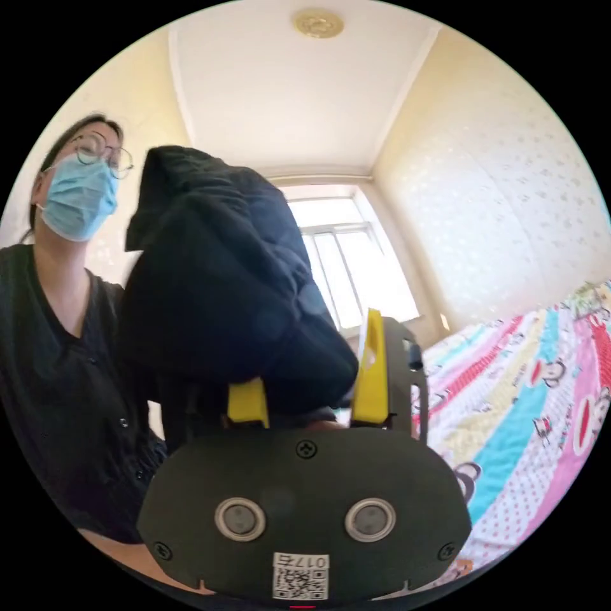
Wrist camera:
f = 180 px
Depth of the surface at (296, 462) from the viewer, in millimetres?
40 mm

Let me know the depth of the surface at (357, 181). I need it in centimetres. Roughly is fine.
233 cm

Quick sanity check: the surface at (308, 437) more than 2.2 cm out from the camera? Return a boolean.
true

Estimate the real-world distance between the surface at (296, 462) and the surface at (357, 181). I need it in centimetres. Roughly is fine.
324 cm

